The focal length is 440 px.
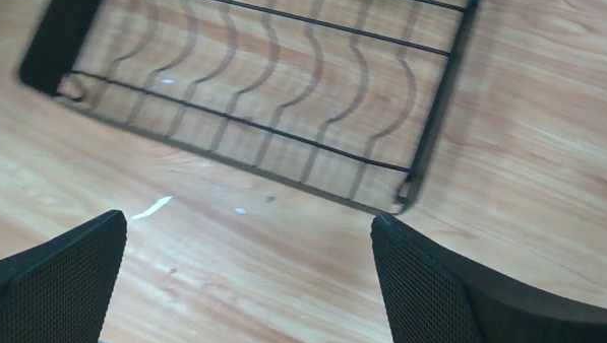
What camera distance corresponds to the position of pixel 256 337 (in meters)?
0.321

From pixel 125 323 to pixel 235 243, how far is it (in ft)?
0.350

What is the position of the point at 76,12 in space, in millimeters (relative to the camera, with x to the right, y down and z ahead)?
(-179, -126, 328)

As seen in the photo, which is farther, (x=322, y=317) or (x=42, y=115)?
(x=42, y=115)

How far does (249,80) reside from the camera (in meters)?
0.351

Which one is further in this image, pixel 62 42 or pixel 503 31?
pixel 503 31

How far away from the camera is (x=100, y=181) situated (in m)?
0.349

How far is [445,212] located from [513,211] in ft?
0.152

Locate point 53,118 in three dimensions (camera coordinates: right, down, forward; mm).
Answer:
(-218, -47, 361)

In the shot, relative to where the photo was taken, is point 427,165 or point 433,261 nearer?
point 433,261

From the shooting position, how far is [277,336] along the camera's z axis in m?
0.321

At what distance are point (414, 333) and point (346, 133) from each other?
0.239 meters

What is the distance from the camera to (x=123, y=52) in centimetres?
36.0

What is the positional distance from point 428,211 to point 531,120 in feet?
0.331

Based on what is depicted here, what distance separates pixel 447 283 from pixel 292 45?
29.3 centimetres

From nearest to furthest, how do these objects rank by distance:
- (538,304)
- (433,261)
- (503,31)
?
1. (538,304)
2. (433,261)
3. (503,31)

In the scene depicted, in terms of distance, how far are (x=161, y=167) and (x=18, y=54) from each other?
181 millimetres

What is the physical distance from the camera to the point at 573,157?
0.327 metres

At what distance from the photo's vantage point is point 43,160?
35.6 centimetres

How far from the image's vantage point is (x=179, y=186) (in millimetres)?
344

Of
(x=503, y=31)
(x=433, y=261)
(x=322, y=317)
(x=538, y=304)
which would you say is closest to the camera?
(x=538, y=304)

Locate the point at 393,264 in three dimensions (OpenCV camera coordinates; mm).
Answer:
(25, 26, 127)

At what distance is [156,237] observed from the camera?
1.110ft
